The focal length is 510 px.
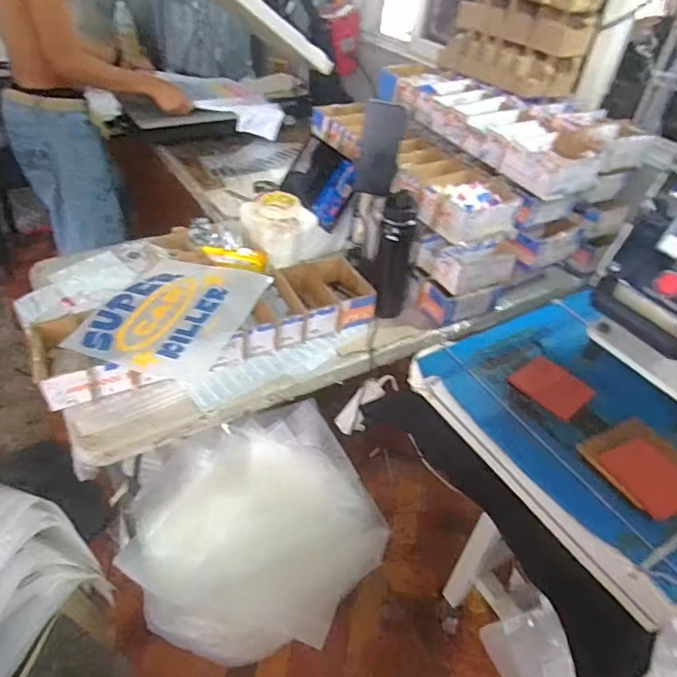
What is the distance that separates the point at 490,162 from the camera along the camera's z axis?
116.2 cm

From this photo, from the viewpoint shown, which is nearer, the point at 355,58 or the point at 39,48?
the point at 39,48

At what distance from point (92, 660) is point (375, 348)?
3.373 ft

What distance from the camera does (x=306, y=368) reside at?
982mm

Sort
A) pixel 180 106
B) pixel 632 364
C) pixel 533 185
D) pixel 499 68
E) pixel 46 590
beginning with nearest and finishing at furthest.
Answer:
pixel 632 364 < pixel 46 590 < pixel 533 185 < pixel 499 68 < pixel 180 106

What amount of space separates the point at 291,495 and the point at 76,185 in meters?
1.32

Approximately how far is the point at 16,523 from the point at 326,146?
1.05m

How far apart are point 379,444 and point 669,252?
1272 millimetres

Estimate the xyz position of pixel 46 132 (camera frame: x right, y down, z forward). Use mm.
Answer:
(-931, -659, 1631)

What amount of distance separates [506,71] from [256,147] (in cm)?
92.4

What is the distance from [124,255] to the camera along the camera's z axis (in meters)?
1.25

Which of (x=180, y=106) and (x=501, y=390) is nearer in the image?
(x=501, y=390)

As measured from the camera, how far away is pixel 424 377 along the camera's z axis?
74.2 cm

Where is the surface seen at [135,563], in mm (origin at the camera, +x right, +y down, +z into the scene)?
(-430, 476, 1082)

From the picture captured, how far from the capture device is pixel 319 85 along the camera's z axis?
221.0 centimetres

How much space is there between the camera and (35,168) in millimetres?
1667

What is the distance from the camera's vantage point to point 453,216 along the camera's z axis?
3.403ft

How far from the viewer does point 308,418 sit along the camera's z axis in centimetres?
131.8

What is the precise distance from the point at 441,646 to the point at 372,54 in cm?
210.1

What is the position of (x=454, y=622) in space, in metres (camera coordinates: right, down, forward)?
(0.307, 0.754, 1.356)

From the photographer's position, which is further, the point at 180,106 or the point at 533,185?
the point at 180,106

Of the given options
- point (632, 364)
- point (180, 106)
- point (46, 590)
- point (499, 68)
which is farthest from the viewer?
point (180, 106)

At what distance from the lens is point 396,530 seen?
159.8cm
